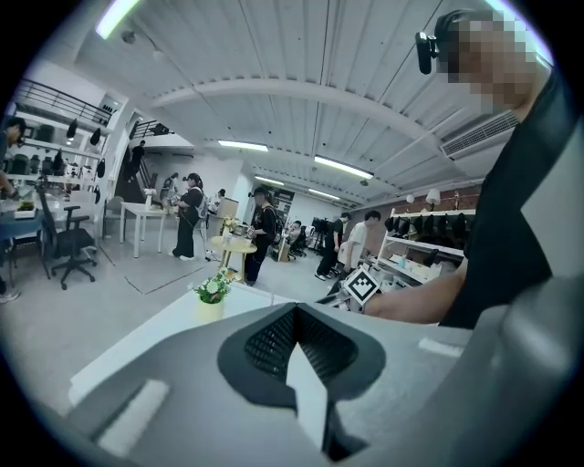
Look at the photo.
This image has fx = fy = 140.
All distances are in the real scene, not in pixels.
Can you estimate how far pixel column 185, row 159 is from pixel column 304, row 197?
4.64 meters.
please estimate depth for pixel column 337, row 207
4.82 meters.
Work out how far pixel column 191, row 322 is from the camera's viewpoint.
0.36 meters.
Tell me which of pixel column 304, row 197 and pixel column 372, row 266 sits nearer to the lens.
Pixel column 372, row 266.
